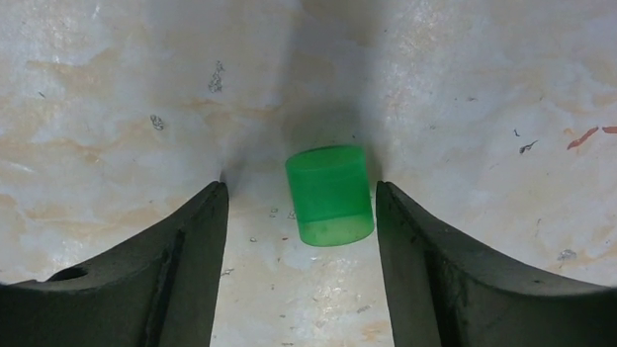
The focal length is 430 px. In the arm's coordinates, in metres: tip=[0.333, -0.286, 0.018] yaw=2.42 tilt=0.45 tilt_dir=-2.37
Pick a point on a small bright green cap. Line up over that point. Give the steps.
Small bright green cap: pixel (324, 170)
Going straight down, the gripper lands at: (301, 191)
Error right in the image ≈ 0.006 m
Error up in the image ≈ 0.012 m
Image right, in the arm's axes = (cos(yaw), sin(yaw)) = (cos(2.42), sin(2.42)) = (-0.751, 0.661)
Image up, in the arm's axes = (-sin(yaw), cos(yaw)) = (-0.661, -0.751)
Move = error right * image right + error up * image up = 0.006 * (-0.751, 0.661) + 0.012 * (-0.661, -0.751) = (-0.012, -0.005) m
Target = tip + move = (0.333, -0.286) + (-0.012, -0.005) = (0.321, -0.291) m
Length of the move = sqrt((-0.012)^2 + (-0.005)^2) = 0.013 m
Already lined up (within 0.02 m)? 0.013 < 0.02, so yes
